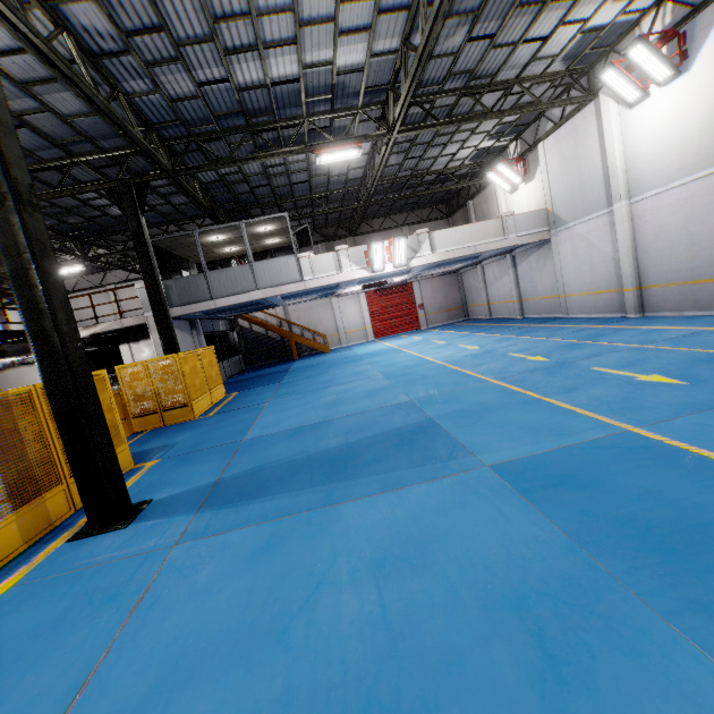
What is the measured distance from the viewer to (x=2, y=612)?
3790mm

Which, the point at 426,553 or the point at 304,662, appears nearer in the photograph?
the point at 304,662

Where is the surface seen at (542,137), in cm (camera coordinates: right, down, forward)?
(825, -976, 1622)

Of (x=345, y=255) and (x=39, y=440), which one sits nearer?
(x=39, y=440)

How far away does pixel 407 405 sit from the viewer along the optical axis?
828cm

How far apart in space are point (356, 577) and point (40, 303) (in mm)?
5347

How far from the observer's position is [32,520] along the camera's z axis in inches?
211

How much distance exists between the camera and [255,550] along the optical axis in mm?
3938

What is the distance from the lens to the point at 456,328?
23.7 m

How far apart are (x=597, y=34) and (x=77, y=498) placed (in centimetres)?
1842

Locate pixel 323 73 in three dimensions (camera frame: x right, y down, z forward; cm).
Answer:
(-96, -816, 1046)

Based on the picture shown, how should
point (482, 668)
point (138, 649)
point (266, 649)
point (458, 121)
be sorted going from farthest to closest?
point (458, 121), point (138, 649), point (266, 649), point (482, 668)

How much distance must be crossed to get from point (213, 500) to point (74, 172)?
1378cm

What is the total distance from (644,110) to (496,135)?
278 inches

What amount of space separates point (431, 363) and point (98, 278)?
2589 centimetres

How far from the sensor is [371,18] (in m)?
8.88

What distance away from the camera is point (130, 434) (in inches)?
462

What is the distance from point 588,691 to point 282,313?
27022mm

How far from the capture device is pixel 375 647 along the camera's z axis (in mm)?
2499

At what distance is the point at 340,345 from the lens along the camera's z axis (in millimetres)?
28437

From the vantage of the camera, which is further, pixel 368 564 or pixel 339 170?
pixel 339 170

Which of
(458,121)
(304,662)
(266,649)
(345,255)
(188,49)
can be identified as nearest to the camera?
(304,662)

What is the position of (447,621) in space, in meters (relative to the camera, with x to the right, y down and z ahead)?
(0.64, 1.89, 2.58)
